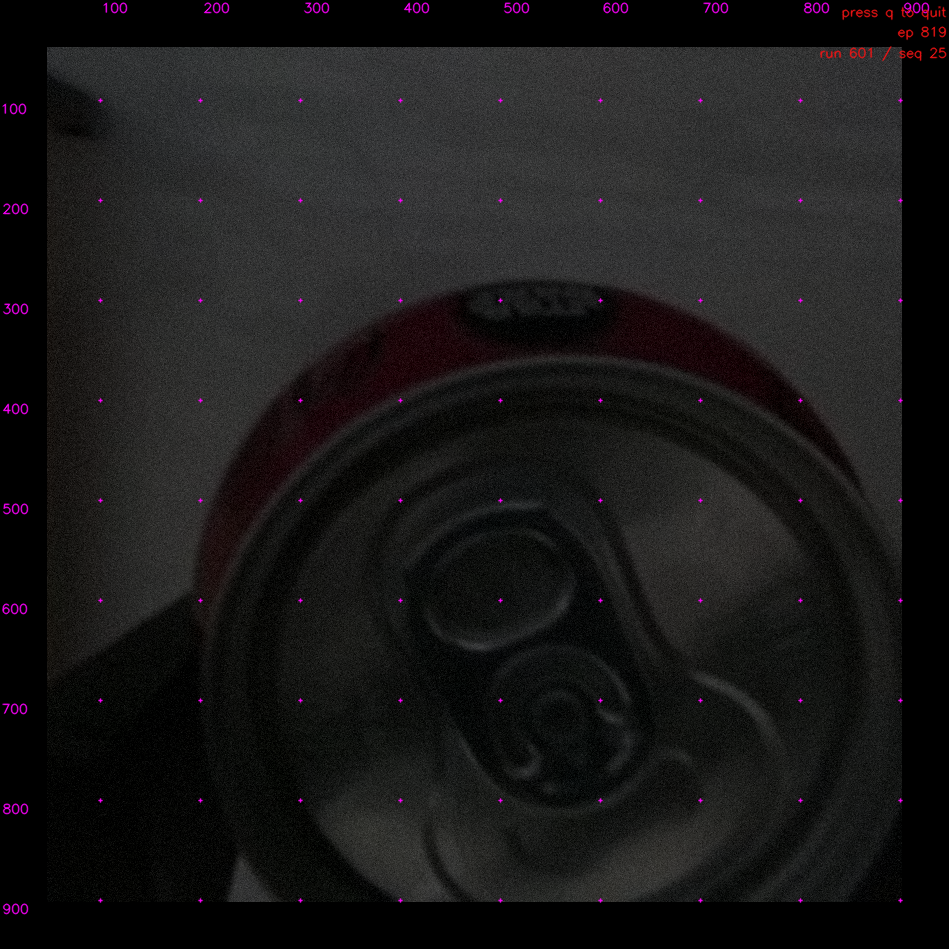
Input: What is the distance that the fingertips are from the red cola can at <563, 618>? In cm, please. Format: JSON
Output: {"estimate_cm": 4.5}
